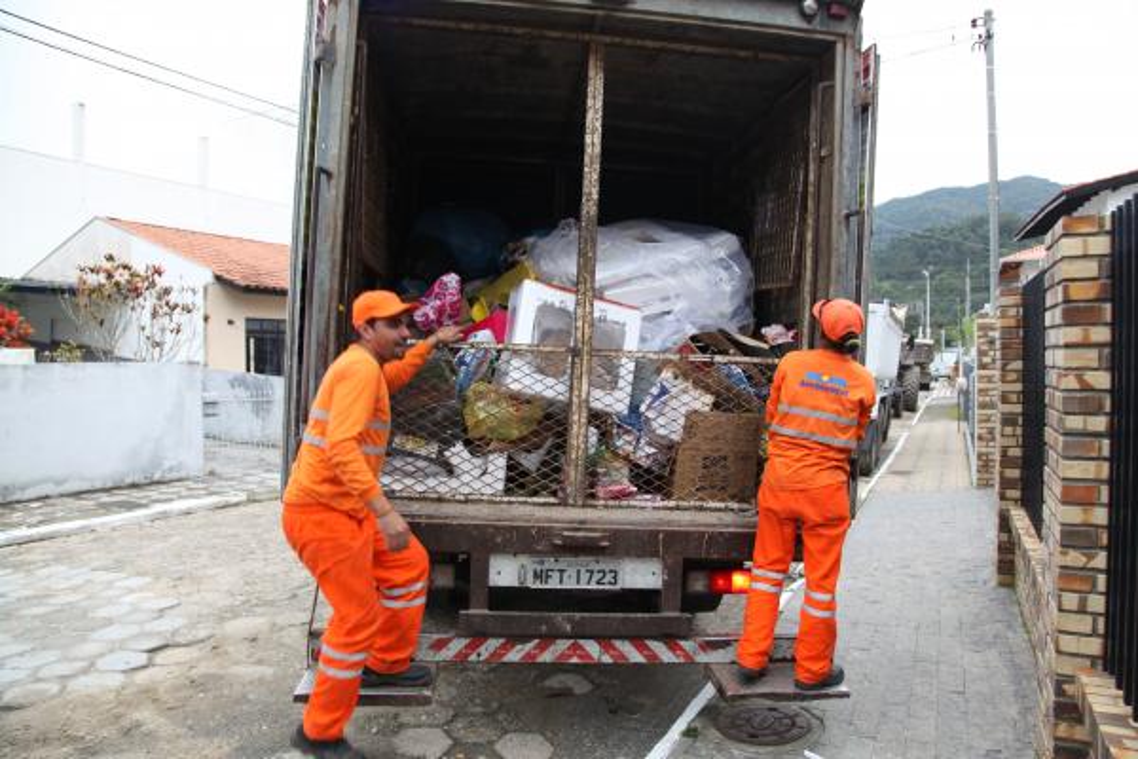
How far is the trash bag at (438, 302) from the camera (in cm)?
435.9
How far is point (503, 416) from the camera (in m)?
3.732
